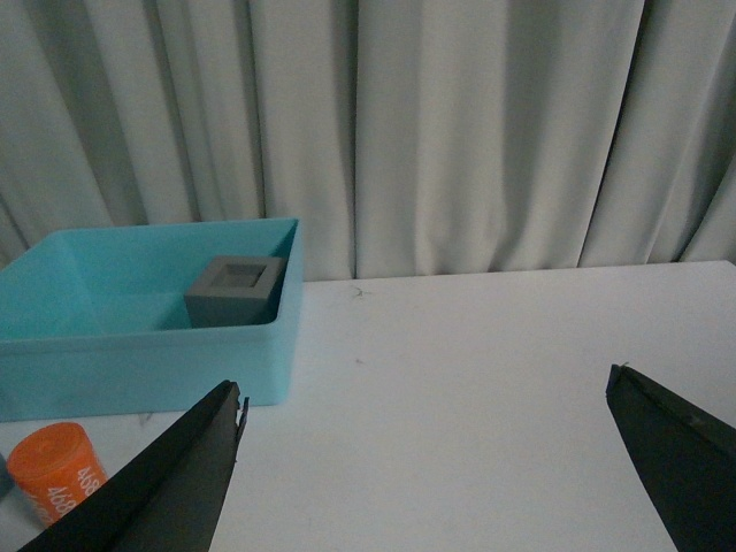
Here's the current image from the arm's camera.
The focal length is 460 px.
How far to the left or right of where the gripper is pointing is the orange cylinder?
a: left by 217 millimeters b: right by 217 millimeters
a

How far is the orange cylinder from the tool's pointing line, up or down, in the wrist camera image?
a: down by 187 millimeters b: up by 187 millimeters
a

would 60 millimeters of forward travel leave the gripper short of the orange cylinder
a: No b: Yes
b

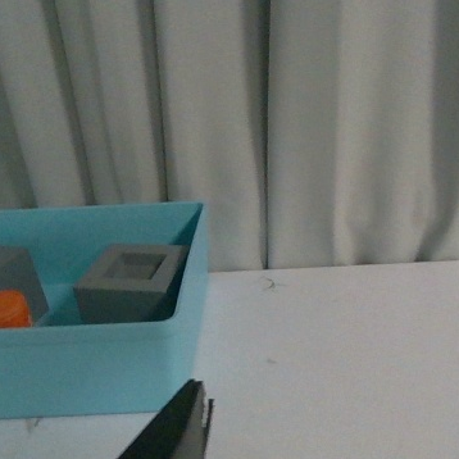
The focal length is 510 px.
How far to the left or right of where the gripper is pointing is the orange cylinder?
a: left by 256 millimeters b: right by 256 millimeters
a

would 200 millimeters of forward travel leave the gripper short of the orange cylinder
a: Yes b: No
a

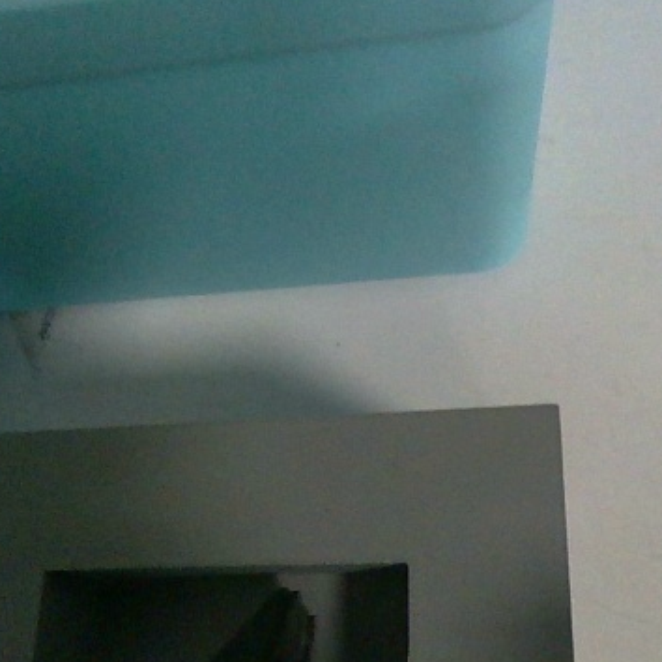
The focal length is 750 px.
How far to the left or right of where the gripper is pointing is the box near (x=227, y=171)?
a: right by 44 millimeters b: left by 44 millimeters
b

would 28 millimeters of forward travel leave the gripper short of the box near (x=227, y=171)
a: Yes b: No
a

